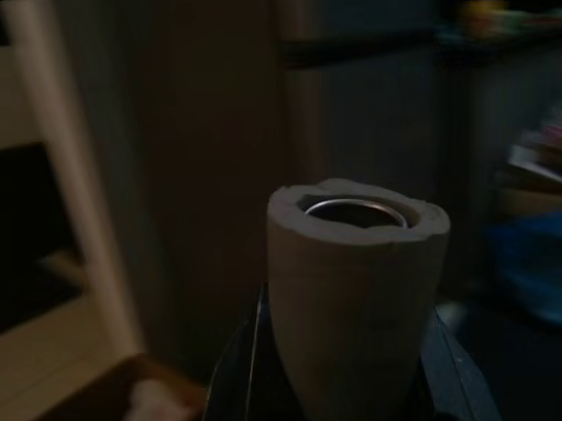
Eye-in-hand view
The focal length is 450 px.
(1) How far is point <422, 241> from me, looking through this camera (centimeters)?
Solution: 6.0 centimetres
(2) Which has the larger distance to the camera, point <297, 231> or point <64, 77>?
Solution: Point <64, 77>
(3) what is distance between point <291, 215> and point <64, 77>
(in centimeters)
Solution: 98.1 centimetres
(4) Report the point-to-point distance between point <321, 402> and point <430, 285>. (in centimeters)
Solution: 2.4 centimetres
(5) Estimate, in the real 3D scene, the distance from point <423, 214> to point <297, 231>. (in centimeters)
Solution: 2.1 centimetres
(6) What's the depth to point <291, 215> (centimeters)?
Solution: 6.5 centimetres
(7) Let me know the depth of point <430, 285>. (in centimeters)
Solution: 6.4 centimetres
